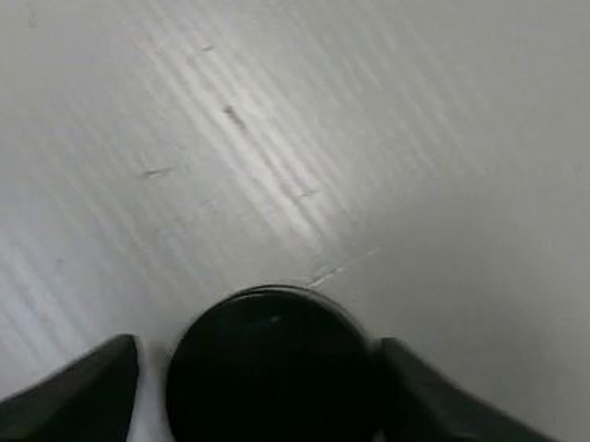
How far is the spot at (226, 298) from me, looking through this camera?
A. 496 mm
B. 227 mm
C. 153 mm
D. 336 mm
Answer:
C
How far is the spot at (42, 231) from me, looking through this camera?
A. 159 mm
B. 238 mm
Answer:
A
How far is the table at (0, 59) from me, looking through this camera?
A. 16 mm
B. 163 mm
C. 75 mm
D. 34 mm
Answer:
B
How far is the black round pot at (268, 405) from me, looking through this camera?
A. 141 mm
B. 75 mm
Answer:
A
How far is the spot at (385, 213) from me, looking through this camera?
A. 288 mm
B. 151 mm
Answer:
B
How far is the spot at (382, 248) from me, looking through this camera?
A. 71 mm
B. 150 mm
C. 318 mm
Answer:
B
